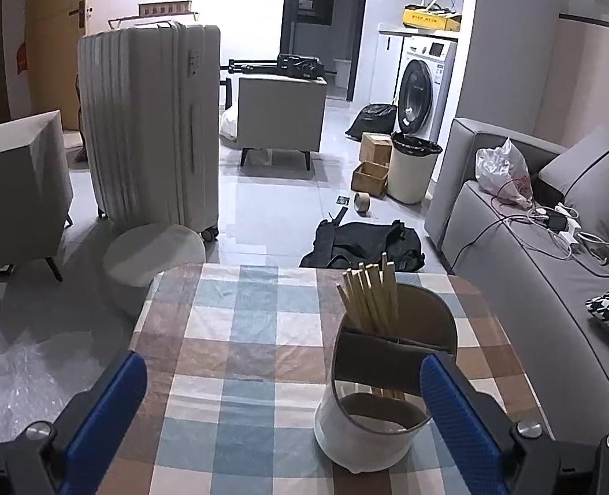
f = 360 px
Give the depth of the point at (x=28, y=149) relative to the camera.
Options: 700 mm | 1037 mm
700 mm
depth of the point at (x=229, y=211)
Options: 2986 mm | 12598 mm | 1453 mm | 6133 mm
1453 mm
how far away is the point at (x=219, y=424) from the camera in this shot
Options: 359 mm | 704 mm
359 mm
